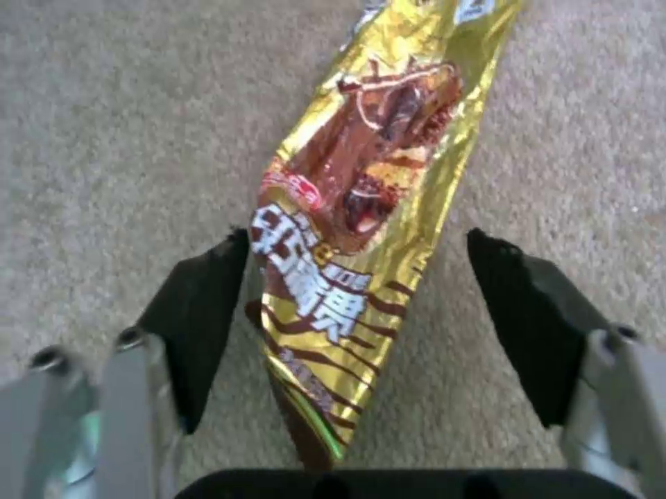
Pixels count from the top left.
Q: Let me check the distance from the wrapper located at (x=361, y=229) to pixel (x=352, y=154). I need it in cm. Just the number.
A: 2.6
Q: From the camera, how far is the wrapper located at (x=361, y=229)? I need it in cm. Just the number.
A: 13.4
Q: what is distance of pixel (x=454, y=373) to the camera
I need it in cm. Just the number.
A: 13.5
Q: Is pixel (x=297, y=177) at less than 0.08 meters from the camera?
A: No.
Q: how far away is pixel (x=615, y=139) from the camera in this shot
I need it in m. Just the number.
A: 0.175
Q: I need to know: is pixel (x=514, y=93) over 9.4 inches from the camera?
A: No.
